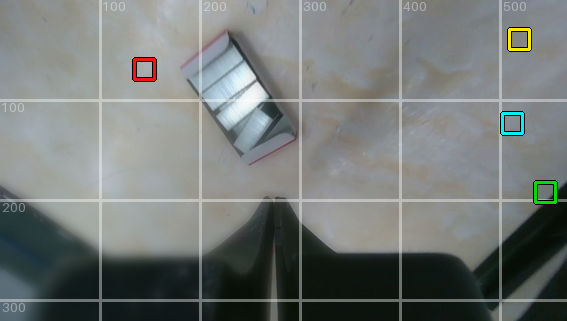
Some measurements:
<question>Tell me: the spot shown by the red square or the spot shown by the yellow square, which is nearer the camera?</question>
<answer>the spot shown by the yellow square</answer>
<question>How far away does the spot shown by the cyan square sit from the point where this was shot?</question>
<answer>6.0 inches</answer>
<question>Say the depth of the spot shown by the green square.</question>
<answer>6.4 inches</answer>
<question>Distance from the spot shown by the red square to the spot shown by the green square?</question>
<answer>10.0 inches</answer>
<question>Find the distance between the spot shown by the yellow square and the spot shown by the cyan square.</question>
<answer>1.6 inches</answer>
